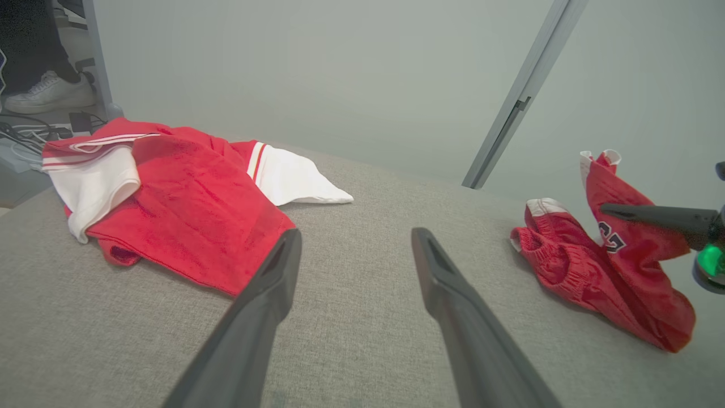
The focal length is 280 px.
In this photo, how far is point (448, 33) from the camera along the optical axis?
1.929 feet

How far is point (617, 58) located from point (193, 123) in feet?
3.342

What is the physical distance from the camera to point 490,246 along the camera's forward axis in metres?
0.323

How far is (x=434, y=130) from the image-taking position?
2.312ft

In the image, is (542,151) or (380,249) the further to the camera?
(542,151)

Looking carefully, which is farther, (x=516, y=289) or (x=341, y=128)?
(x=341, y=128)

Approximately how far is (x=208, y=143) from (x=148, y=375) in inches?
9.10

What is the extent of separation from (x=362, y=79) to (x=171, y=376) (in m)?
0.626

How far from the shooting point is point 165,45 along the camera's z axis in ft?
1.989

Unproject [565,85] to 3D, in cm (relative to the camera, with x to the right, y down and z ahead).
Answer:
(47.9, -26.9, 64.1)

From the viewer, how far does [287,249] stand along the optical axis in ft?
0.306

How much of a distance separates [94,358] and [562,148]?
915mm

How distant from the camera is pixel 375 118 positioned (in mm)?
692

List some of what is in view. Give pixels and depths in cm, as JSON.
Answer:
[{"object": "garment", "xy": [578, 272], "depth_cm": 25.9}]

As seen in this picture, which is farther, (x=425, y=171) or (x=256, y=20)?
(x=425, y=171)

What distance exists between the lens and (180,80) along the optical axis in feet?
2.133

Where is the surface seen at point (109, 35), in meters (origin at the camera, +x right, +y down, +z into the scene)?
(-0.565, -0.370, 0.592)

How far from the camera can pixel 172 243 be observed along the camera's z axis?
211 mm
